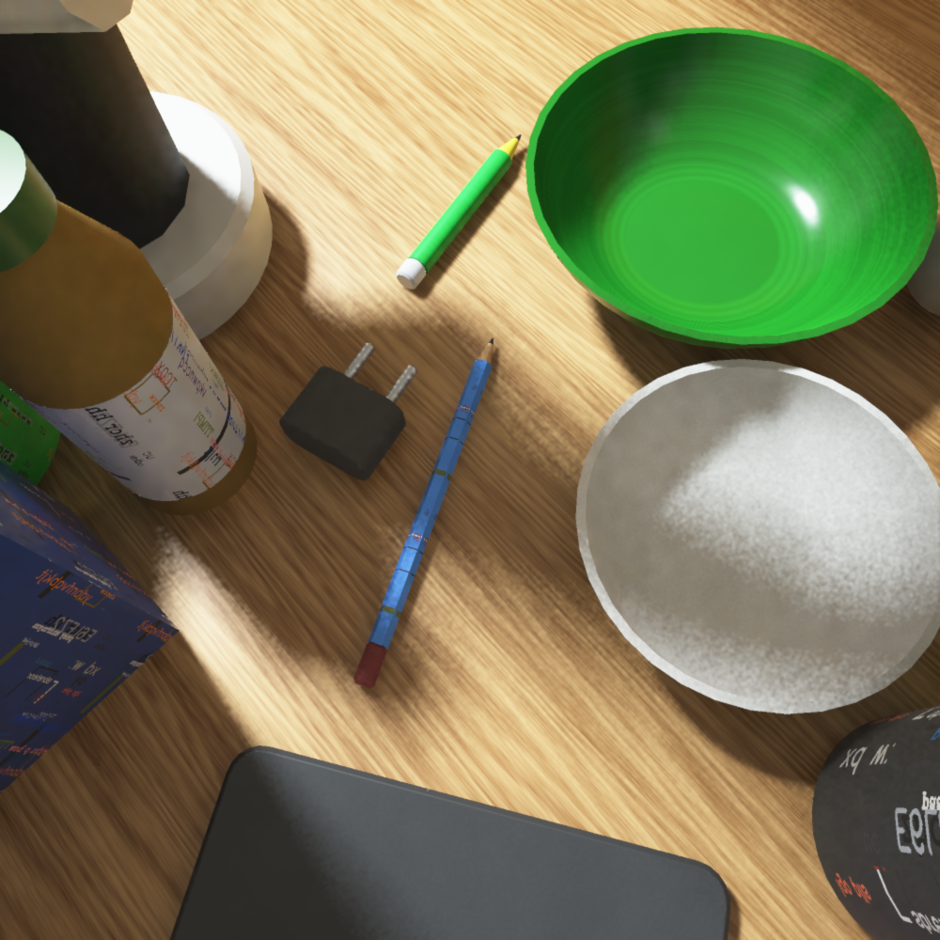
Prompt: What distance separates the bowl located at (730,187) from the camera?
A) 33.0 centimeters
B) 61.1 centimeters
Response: A

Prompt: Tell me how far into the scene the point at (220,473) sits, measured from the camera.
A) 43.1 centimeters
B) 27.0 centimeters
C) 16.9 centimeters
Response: B

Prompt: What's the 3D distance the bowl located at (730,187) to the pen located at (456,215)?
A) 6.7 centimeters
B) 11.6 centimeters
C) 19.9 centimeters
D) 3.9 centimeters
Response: B

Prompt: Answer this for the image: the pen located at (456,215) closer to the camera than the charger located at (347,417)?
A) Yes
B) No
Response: B

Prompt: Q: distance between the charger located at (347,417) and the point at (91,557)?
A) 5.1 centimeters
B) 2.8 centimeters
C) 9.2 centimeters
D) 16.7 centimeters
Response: C

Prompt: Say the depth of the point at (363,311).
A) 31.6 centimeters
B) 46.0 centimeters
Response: A

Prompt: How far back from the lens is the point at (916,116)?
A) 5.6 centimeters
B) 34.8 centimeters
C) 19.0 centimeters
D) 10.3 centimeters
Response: B

